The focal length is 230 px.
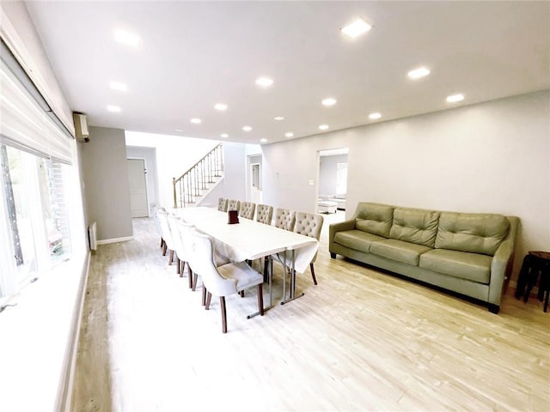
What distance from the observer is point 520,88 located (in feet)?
8.67

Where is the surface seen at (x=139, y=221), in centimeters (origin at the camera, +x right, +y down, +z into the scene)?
(-447, 53, 745)

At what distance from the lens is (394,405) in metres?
1.46

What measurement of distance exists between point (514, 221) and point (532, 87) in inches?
62.5

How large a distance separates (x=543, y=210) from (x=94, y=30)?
4.90 meters

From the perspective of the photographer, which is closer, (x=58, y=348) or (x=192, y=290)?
(x=58, y=348)

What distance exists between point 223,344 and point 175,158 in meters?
7.04

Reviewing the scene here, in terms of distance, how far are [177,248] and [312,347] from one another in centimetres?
207

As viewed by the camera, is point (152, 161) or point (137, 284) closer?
point (137, 284)

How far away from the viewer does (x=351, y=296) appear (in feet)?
9.15

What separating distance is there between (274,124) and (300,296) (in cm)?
320

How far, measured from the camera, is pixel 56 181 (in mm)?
2988

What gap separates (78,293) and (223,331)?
1507 millimetres

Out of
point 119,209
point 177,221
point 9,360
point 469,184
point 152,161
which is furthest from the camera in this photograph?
point 152,161

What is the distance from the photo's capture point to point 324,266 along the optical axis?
147 inches

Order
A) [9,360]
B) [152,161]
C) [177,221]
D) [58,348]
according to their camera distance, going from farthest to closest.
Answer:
1. [152,161]
2. [177,221]
3. [58,348]
4. [9,360]

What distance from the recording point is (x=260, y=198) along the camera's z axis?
8414mm

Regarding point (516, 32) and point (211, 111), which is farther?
point (211, 111)

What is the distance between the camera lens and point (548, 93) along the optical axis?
8.71 ft

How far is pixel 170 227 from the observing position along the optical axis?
3.14m

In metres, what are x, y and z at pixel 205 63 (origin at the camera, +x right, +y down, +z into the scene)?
(-0.63, -1.29, 2.05)

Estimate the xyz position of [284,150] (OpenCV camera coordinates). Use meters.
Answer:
(0.26, -1.59, 6.49)

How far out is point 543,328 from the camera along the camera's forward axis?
2.21 meters
